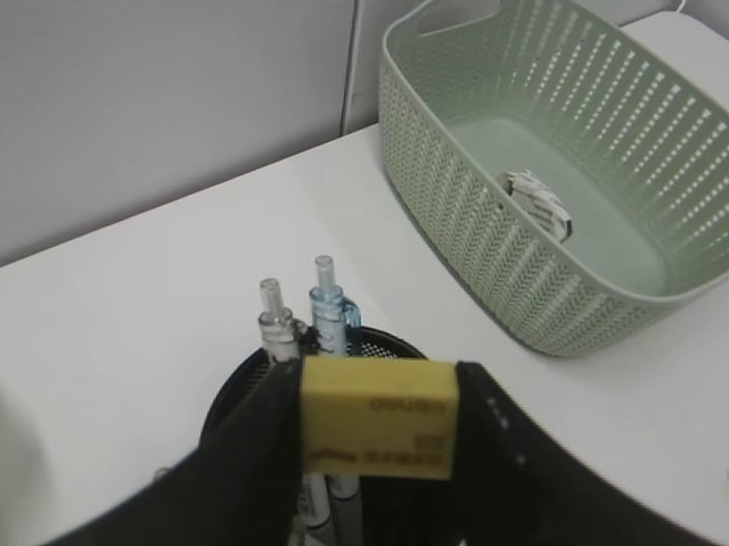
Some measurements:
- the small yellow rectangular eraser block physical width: 2.9 cm
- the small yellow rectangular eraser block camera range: 10.5 cm
